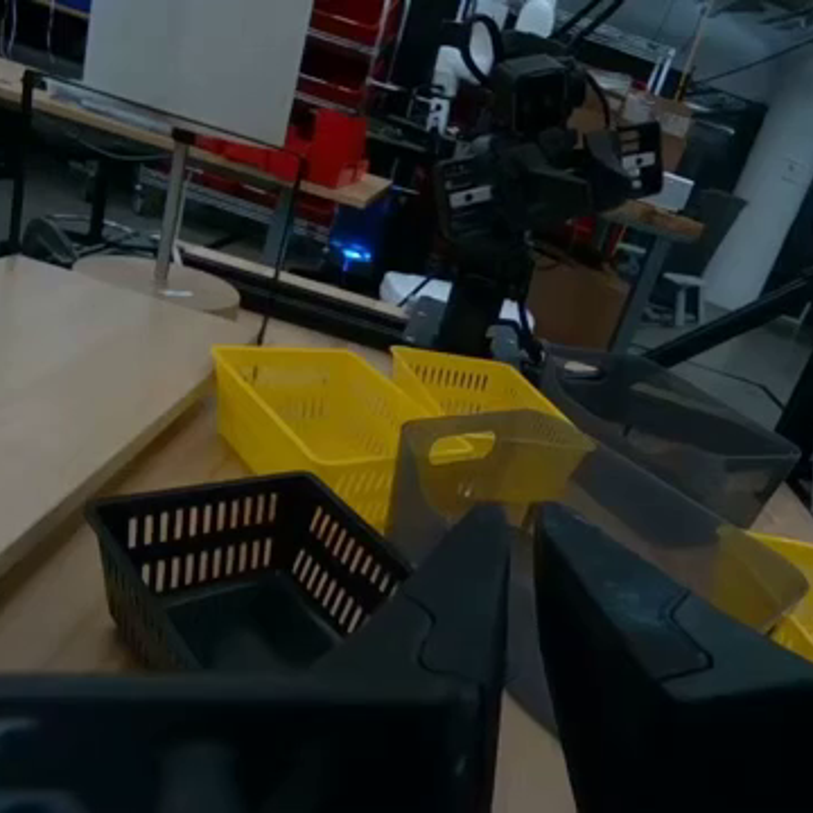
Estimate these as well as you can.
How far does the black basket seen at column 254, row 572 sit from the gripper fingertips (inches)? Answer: approximately 12.1 in
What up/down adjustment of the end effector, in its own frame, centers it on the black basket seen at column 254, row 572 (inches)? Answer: down by 6.1 in
